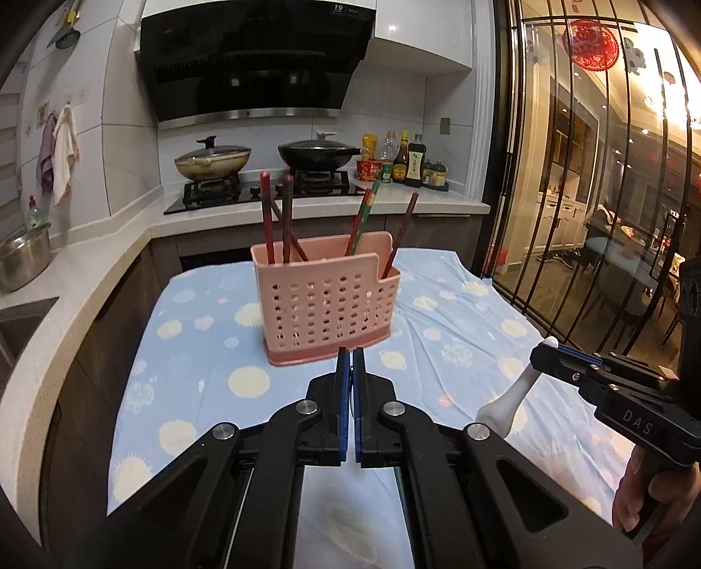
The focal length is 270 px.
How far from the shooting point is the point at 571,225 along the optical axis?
282.1cm

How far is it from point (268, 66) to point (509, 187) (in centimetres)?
114.4

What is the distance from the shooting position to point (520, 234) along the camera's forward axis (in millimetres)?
2177

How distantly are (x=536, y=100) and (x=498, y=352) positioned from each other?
2.39 meters

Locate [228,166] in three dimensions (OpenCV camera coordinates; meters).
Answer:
(-0.445, -0.427, 0.837)

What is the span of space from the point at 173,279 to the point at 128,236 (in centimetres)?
28.6

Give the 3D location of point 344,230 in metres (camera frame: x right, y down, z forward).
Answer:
(-0.022, -0.179, 0.894)

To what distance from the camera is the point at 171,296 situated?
1.429 feet

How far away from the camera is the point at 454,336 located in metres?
0.40

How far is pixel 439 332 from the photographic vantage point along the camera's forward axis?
40.9 cm

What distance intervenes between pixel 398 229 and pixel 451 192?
19.05 inches

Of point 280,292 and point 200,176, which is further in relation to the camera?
point 200,176

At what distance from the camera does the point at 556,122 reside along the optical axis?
190.3cm

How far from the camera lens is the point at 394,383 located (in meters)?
0.32

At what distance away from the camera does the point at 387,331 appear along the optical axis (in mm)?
396

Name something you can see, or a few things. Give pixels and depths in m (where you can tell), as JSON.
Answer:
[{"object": "spotted blue cloth", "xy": [184, 333], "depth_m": 0.356}, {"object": "pink utensil basket", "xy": [327, 307], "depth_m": 0.312}, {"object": "white ceramic spoon", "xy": [508, 403]}]

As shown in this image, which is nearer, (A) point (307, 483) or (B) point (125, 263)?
(A) point (307, 483)

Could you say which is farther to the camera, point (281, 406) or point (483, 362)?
point (483, 362)
